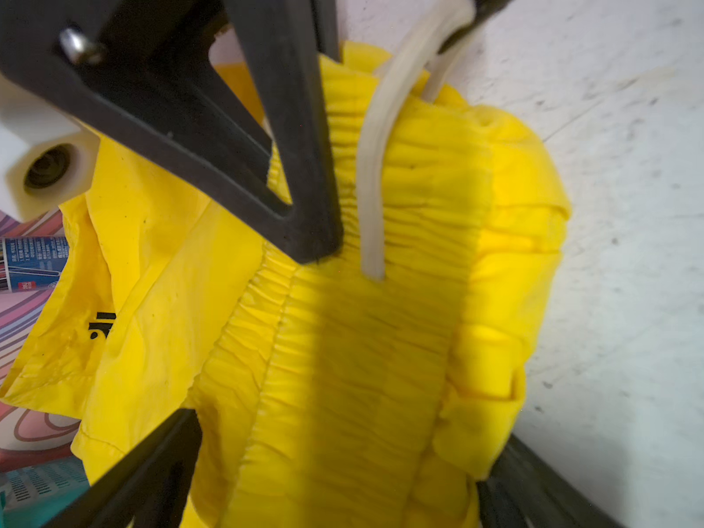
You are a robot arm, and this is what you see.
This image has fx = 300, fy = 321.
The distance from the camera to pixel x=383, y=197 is 7.5 cm.
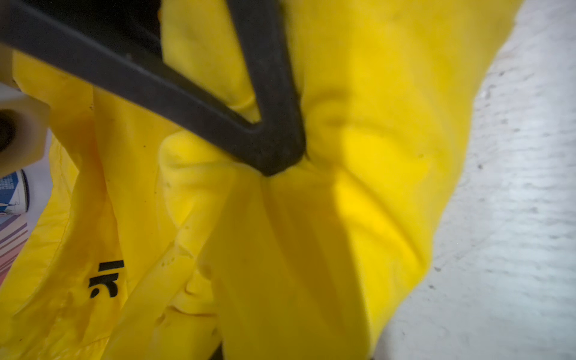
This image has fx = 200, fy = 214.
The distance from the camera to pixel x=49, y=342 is 13.1 cm.
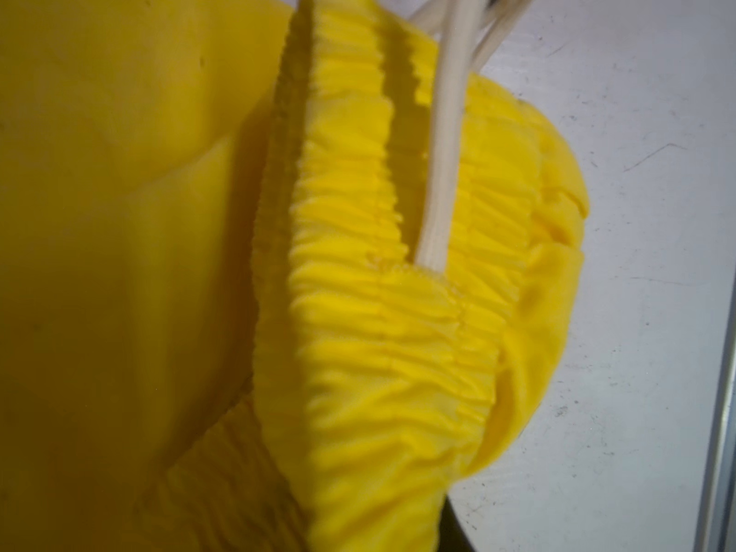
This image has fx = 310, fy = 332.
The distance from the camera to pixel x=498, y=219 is 6.3 cm.
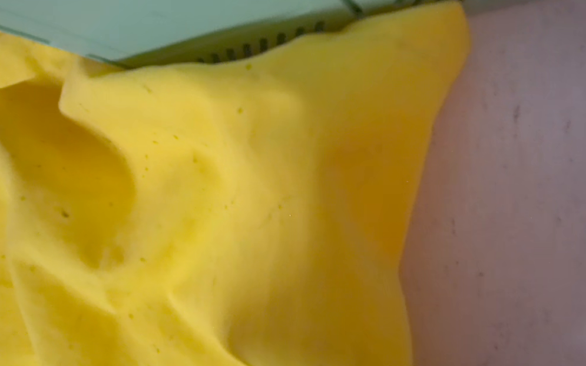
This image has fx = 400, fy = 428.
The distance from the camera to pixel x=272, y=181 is 9.1 cm.
